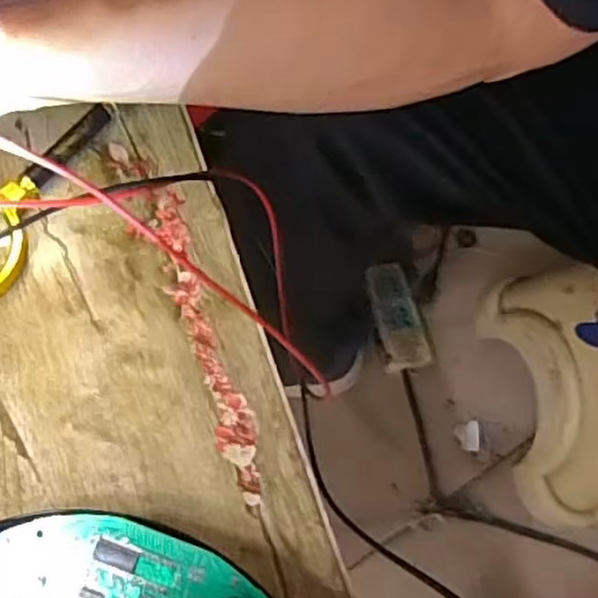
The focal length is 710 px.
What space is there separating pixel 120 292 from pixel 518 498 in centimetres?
64.3

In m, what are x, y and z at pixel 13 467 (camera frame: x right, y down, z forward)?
(-0.138, 0.082, 0.322)

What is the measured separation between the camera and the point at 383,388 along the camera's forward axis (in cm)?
89.4

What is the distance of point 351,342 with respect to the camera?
74.5 centimetres

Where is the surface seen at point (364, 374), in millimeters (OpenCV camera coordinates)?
(74, 94, 889)

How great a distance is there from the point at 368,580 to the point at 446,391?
9.90 inches

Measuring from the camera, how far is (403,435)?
0.880m

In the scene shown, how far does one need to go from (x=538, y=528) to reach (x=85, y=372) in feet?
2.181

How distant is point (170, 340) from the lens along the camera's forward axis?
1.186 ft

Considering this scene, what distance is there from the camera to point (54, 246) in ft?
1.200

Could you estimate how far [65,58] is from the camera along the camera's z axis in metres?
0.301

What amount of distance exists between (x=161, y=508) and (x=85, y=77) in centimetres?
20.5

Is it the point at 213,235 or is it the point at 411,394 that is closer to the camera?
the point at 213,235

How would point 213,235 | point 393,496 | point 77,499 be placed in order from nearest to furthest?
point 77,499, point 213,235, point 393,496

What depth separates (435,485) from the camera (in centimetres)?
86.0

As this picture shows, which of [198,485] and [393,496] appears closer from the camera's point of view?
[198,485]

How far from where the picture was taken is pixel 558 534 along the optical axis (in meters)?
0.854

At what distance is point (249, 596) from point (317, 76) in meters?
0.232

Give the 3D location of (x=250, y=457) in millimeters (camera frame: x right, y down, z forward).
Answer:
(-26, 78, 347)

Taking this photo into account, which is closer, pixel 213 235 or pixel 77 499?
pixel 77 499

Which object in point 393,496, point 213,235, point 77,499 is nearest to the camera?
point 77,499

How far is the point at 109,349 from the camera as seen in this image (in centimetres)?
35.3

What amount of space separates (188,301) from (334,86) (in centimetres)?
12.9
